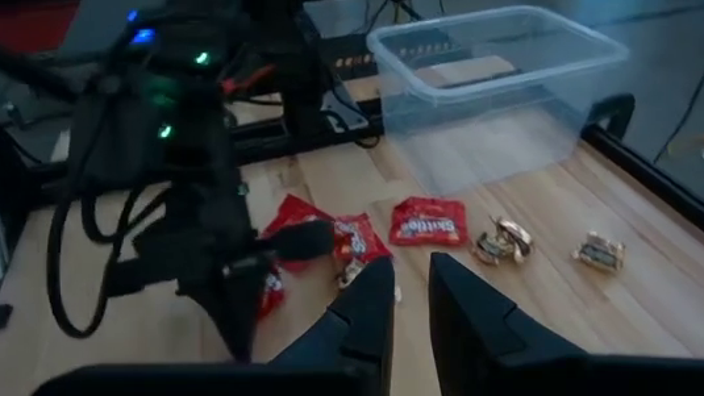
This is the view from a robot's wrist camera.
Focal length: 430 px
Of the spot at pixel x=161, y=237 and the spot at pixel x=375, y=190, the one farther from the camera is the spot at pixel x=375, y=190.
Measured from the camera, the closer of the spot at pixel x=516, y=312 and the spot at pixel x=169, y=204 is the spot at pixel x=516, y=312.
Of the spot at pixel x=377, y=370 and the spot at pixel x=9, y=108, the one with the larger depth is the spot at pixel x=9, y=108.
